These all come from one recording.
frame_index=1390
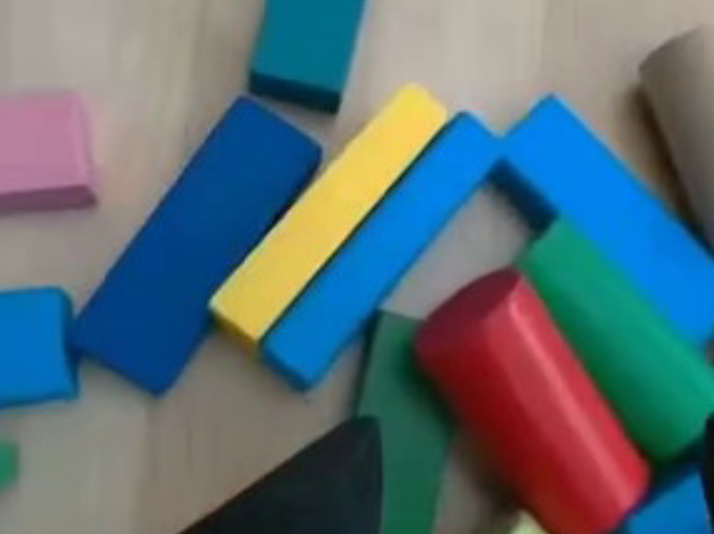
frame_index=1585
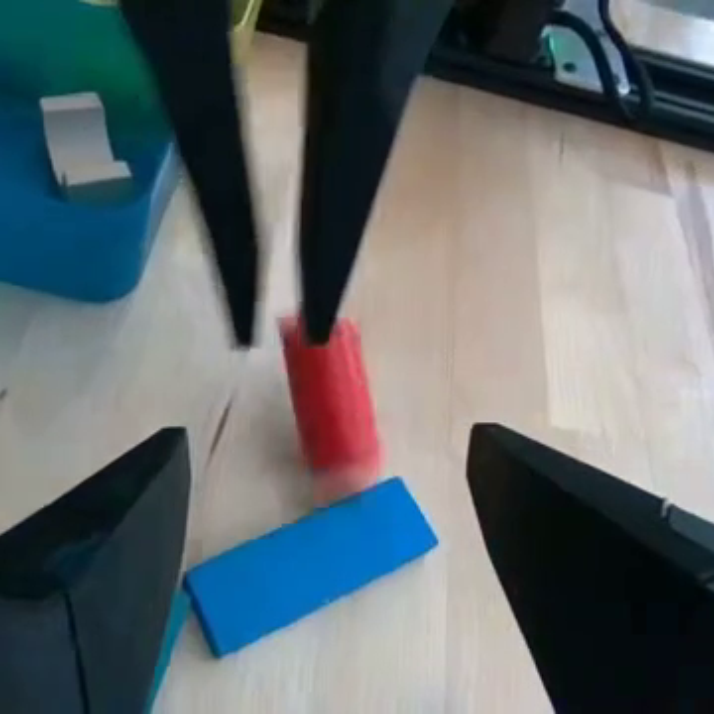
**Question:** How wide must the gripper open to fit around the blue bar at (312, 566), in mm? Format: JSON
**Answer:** {"estimate_mm": 30}

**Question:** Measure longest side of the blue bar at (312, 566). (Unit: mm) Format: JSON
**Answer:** {"estimate_mm": 92}

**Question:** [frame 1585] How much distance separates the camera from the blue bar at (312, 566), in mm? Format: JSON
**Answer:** {"estimate_mm": 228}

